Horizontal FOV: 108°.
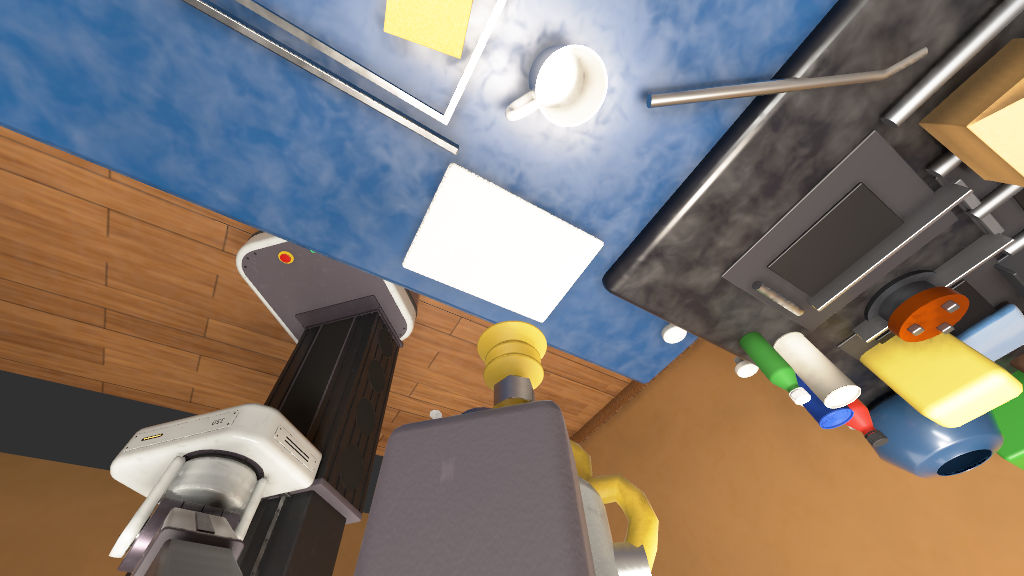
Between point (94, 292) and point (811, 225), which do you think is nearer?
point (811, 225)

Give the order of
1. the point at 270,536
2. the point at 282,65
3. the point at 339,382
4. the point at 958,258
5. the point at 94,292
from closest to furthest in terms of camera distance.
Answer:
1. the point at 282,65
2. the point at 958,258
3. the point at 270,536
4. the point at 339,382
5. the point at 94,292

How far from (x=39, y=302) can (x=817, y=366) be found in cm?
265.8

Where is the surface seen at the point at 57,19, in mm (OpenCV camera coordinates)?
(-461, -272, 378)

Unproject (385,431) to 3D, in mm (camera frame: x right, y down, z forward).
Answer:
(-765, 868, 2256)

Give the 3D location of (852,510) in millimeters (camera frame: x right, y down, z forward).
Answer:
(1080, 706, 1183)

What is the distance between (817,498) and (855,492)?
114 mm

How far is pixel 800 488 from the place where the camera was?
132.0cm

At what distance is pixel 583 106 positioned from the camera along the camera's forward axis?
0.423 meters

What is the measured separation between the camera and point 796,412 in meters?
1.421

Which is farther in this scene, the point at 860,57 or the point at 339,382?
the point at 339,382

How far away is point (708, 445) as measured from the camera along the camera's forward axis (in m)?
1.665

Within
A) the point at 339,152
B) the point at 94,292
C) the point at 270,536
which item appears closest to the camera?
the point at 339,152

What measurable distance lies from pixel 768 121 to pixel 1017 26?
0.922 feet

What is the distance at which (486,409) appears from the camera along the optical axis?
0.069 m

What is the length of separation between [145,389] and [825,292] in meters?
2.743

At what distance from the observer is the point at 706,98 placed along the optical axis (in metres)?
0.445

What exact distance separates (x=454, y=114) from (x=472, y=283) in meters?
0.246

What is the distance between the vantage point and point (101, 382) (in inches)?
72.32

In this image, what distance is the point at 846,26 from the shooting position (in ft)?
1.374

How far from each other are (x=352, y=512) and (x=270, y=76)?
0.989m

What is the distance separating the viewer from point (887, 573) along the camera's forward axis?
42.13 inches

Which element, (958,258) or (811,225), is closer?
(811,225)
